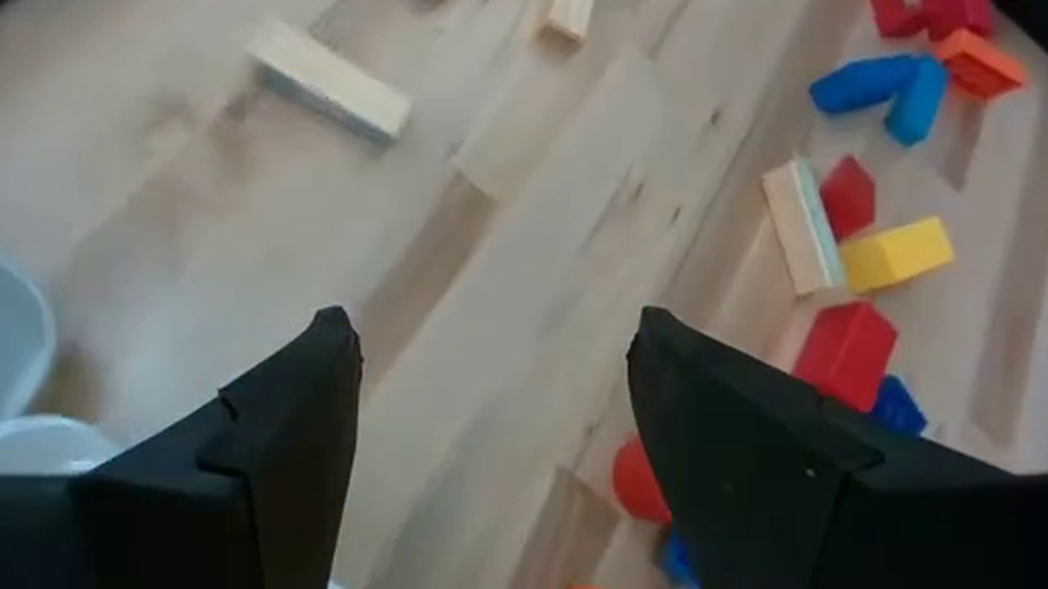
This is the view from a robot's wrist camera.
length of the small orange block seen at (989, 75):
63 millimetres
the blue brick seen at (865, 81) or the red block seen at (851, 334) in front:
the red block
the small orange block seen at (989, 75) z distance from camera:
478 millimetres
